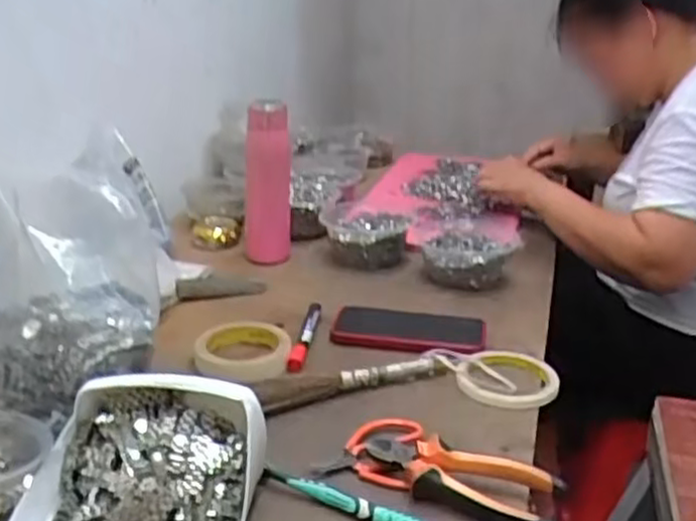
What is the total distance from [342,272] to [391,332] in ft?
0.67

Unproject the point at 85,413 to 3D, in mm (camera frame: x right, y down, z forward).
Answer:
(-202, 118, 565)

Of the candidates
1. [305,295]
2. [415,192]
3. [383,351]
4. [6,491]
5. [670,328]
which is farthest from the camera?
[415,192]

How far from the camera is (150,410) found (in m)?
0.55

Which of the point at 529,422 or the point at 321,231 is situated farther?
the point at 321,231

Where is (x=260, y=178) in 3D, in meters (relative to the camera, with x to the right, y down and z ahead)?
(-0.116, -0.108, 0.973)

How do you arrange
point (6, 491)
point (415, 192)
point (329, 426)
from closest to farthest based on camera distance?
point (6, 491), point (329, 426), point (415, 192)

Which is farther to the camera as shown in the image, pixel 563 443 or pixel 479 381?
pixel 563 443

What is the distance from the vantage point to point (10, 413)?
1.865ft

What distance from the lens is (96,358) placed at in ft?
1.93

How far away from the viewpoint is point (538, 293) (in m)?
0.99

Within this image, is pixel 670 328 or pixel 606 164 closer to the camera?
pixel 670 328

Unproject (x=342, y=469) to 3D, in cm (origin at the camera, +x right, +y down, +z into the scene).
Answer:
(-0.4, 16.9, 59.9)

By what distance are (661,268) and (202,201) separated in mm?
701

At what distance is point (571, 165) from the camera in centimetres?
142.9

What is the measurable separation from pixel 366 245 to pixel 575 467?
0.55 meters

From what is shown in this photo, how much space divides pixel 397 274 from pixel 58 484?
0.55 metres

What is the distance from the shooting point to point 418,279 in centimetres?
98.0

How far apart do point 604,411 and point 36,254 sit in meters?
0.93

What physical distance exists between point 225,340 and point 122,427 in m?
0.25

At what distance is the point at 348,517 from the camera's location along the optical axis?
1.787ft

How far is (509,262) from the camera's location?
996mm

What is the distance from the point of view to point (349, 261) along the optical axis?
1.02 m
